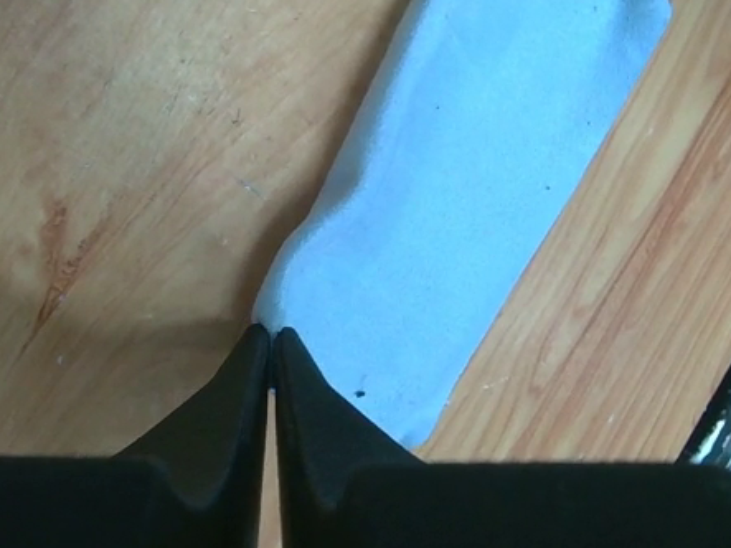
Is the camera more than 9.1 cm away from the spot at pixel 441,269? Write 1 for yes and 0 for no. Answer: 1
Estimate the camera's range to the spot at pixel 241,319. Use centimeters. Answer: approx. 14.9 cm
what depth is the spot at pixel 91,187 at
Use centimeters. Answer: approx. 12.6 cm
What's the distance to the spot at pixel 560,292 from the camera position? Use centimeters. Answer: approx. 19.8 cm
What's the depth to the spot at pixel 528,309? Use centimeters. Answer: approx. 19.3 cm
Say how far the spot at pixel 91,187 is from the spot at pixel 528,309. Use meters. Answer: approx. 0.117 m
